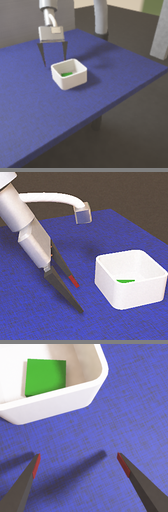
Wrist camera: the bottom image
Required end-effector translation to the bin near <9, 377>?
Left by 3.2 in; up by 2.9 in; forward by 2.1 in.
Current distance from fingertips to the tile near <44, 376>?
Approx. 3.8 in.
